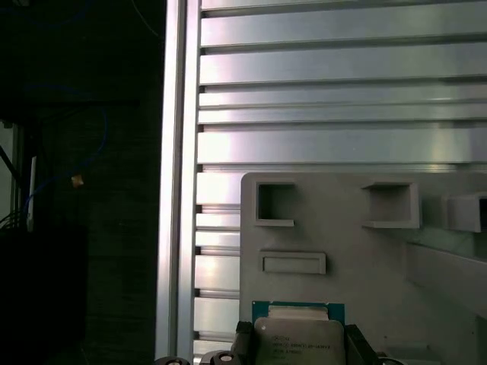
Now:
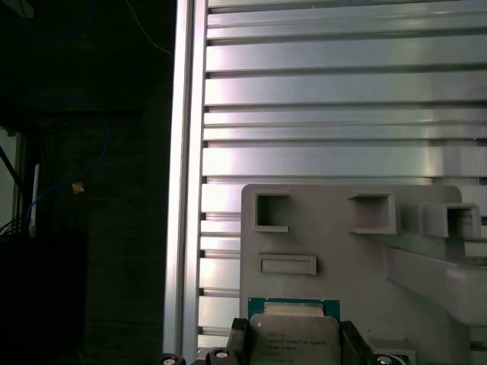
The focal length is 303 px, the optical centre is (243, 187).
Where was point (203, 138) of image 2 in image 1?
[198, 122]
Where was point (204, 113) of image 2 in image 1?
[199, 94]
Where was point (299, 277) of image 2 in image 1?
[306, 277]
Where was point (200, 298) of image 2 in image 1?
[196, 299]
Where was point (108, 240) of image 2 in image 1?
[108, 234]
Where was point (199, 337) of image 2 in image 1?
[195, 342]
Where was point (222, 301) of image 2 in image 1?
[220, 303]
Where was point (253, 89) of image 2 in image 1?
[253, 66]
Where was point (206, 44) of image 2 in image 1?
[201, 16]
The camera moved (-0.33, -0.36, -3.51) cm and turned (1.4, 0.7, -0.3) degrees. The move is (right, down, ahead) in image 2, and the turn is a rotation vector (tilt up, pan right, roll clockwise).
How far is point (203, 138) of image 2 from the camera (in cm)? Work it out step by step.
Match in image 1: (198, 122)
Lens distortion: small
Without the rotation = (198, 122) rotated by (-1.4, -0.7, 0.3) degrees = (195, 129)
Shift in y = 129 - 138 = -9 px, too small to triangulate
Estimated depth ~ 33.2 cm
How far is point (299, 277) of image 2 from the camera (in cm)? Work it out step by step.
Match in image 1: (306, 277)
Lens distortion: small
Without the rotation = (306, 277) rotated by (-1.4, -0.7, 0.3) degrees = (302, 285)
Shift in y = 285 - 277 = 8 px, too small to triangulate
Estimated depth ~ 30.8 cm
